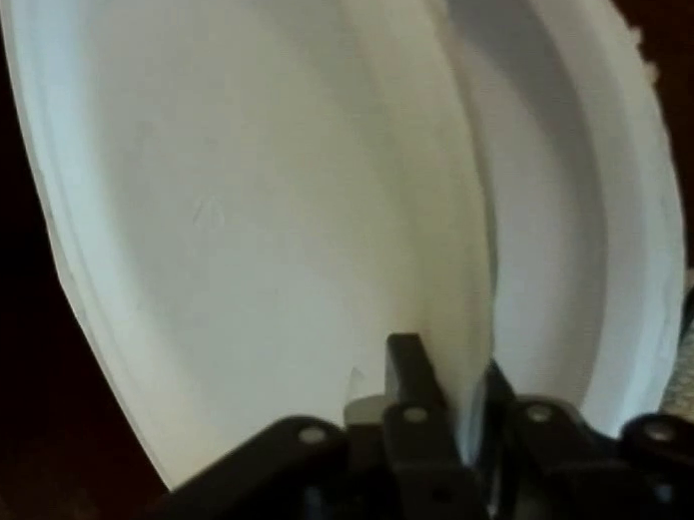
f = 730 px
[request] What's the camera's distance to the spot at (544, 439)?
[reply] Approx. 4.7 inches
[request] What distance separates the spot at (450, 325) from the camera?
[reply] Approx. 5.7 inches
[request] Which of the spot at (143, 493) and the spot at (550, 514) is at the greater distance from the camera?
[reply] The spot at (143, 493)
[request] For the spot at (616, 401) and the spot at (674, 432), how much farther from the camera is the first?
[reply] Approx. 2.6 inches
